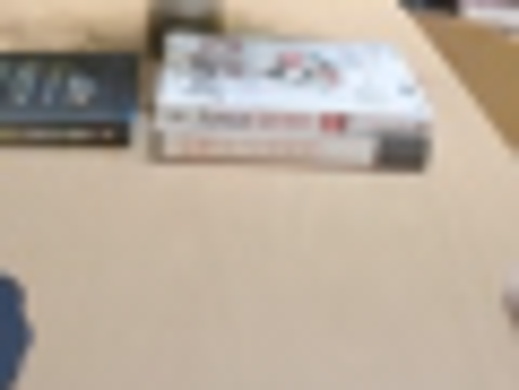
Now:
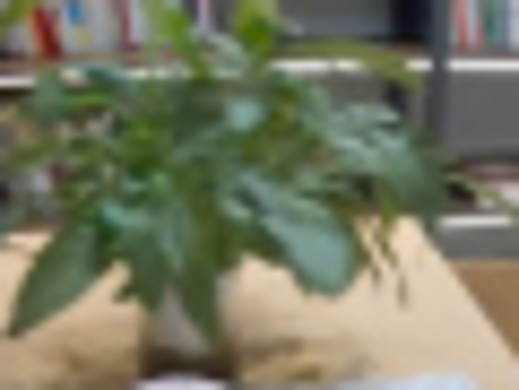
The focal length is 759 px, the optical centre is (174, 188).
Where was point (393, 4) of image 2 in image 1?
out of view
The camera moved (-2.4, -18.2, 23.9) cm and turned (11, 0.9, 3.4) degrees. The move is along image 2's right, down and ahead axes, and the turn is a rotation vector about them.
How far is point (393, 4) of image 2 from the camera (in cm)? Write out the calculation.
In image 1: out of view, so can't triangulate
Estimated depth ≈ 201.3 cm
